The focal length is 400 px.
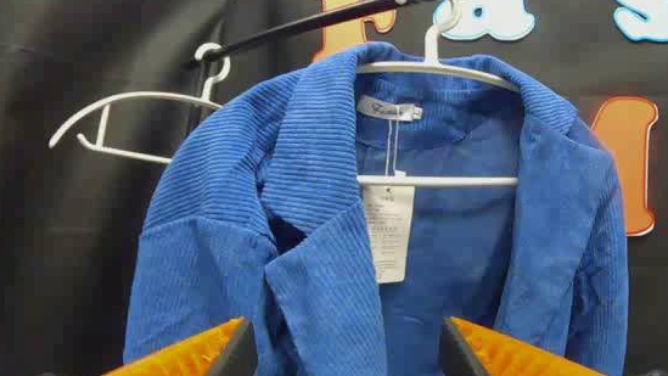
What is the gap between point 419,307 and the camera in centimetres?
36.2

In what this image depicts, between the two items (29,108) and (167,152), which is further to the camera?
(167,152)

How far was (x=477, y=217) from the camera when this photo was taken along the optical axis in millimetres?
336

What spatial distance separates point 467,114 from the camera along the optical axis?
329 mm

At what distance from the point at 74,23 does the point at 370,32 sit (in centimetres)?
70.4

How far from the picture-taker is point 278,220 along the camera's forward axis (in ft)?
0.825

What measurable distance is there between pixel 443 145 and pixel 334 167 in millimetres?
142

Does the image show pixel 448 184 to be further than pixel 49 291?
No

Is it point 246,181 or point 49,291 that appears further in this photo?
point 49,291

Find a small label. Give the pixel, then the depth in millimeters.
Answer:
(391, 112), 313 millimeters

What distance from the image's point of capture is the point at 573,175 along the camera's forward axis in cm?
27.0

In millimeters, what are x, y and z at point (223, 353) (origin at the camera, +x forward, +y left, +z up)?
(121, 39, -67)

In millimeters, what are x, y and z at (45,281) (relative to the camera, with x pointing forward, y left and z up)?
(578, 550, -228)

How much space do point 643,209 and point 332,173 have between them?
740 millimetres

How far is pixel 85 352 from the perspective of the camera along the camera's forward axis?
0.637 m

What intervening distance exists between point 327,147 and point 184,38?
0.923 meters

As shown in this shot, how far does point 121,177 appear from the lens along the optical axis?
0.774 metres

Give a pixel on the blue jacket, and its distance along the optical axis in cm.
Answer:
(366, 278), 22.5 cm

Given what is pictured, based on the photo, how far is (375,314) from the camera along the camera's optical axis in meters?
0.223

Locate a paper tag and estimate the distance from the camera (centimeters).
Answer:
(388, 233), 32.0 centimeters

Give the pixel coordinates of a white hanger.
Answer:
[432,66]
